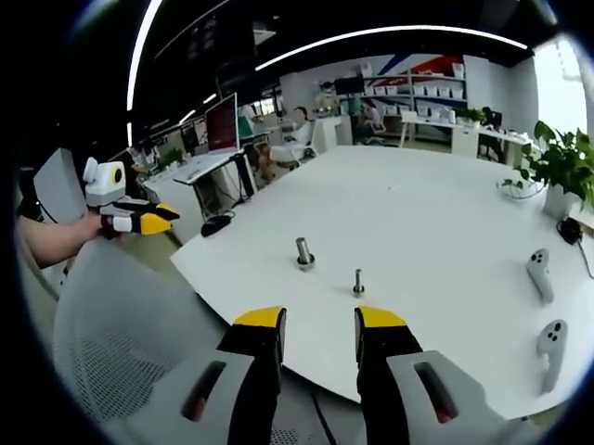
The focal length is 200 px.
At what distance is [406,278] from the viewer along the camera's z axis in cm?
31.6

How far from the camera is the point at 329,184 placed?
2.362 ft

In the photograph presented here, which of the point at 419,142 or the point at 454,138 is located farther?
the point at 419,142

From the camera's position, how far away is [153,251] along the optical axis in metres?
2.11

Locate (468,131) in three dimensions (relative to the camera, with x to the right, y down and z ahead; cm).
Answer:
(226.6, -131.3, 193.8)

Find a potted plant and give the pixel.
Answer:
(561, 171)

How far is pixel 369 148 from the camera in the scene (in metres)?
1.11

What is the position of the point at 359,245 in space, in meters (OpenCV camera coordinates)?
(0.103, 0.051, 0.415)

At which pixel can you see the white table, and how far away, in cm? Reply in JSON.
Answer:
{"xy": [435, 213], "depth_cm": 45.6}

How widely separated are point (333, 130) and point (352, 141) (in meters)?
0.55

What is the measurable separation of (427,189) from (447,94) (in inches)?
215.92

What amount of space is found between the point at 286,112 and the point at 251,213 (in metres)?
6.20

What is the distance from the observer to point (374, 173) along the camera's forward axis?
0.75 m

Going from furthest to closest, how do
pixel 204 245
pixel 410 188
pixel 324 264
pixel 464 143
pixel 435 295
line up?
pixel 464 143 → pixel 410 188 → pixel 204 245 → pixel 324 264 → pixel 435 295

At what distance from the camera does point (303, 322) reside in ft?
0.93

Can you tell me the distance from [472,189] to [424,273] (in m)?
0.48

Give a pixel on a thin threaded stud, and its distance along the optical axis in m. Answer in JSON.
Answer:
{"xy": [357, 282], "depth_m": 0.295}

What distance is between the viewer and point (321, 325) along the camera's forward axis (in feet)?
0.89

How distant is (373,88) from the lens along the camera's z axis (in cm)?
461.5

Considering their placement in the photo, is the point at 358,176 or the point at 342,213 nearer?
the point at 342,213
